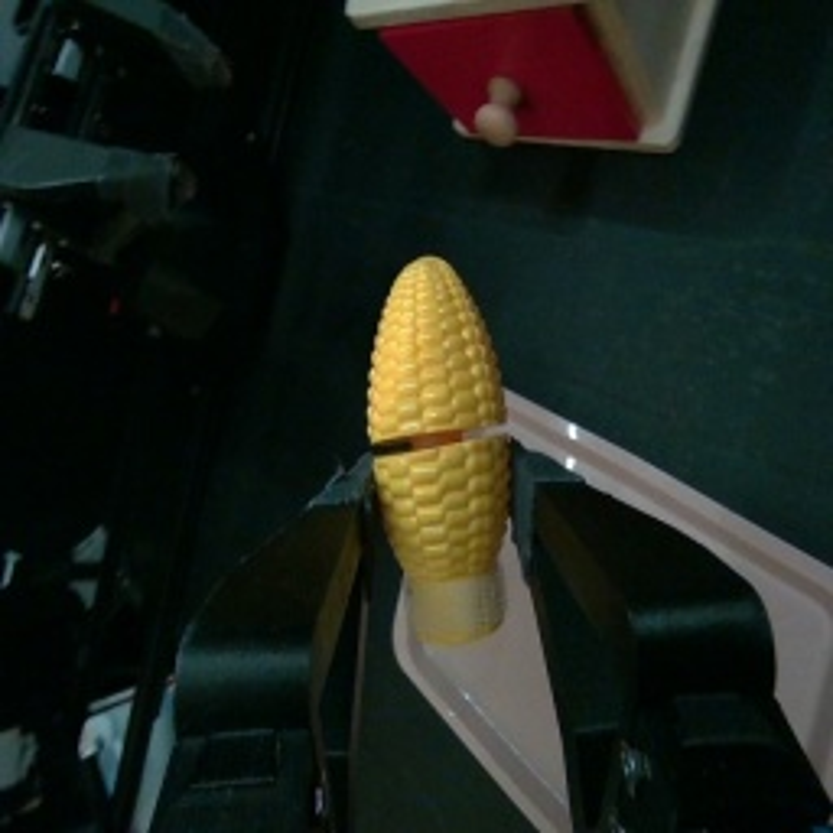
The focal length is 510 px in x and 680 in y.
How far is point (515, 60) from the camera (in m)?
0.243
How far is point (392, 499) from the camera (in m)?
0.125
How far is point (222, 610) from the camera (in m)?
0.079
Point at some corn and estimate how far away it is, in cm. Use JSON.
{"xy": [434, 379], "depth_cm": 12.3}
